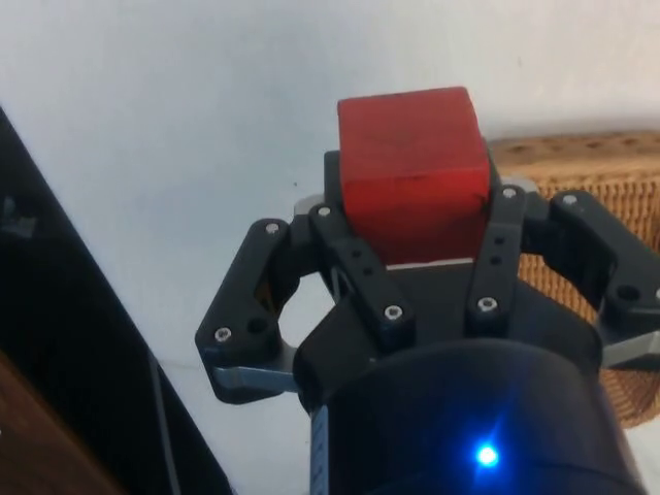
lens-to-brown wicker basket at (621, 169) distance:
0.343 m
